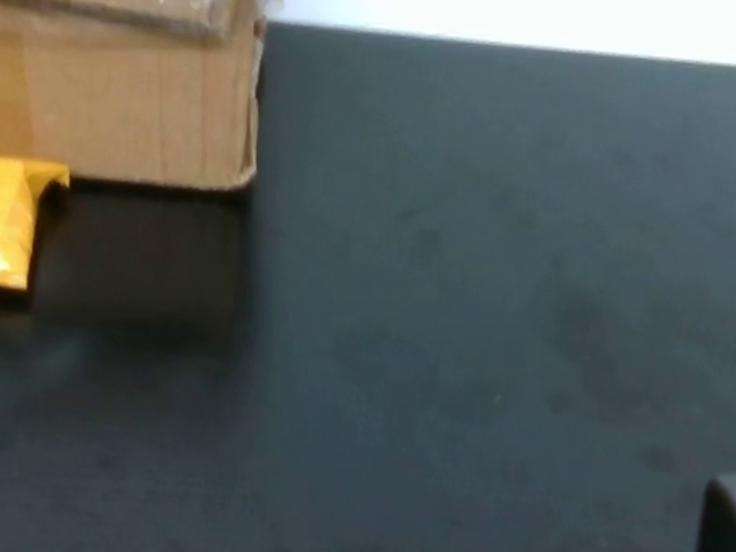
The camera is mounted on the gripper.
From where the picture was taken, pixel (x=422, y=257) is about 19.1 in away.
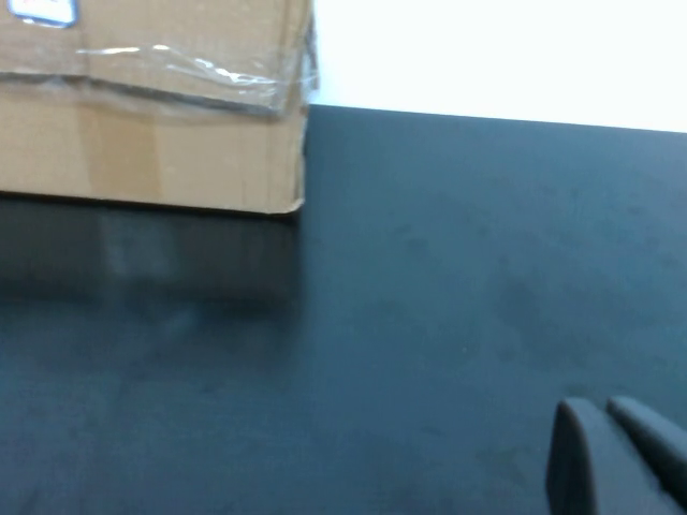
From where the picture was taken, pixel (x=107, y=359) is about 15.0 in away.
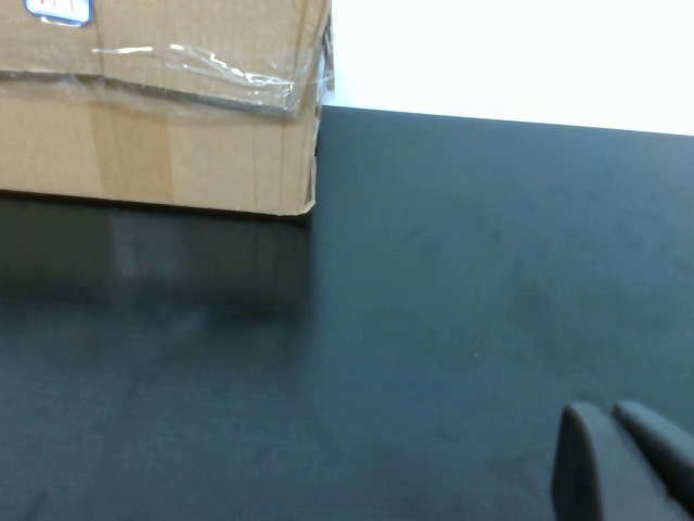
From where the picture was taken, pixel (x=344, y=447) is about 14.0 in away.
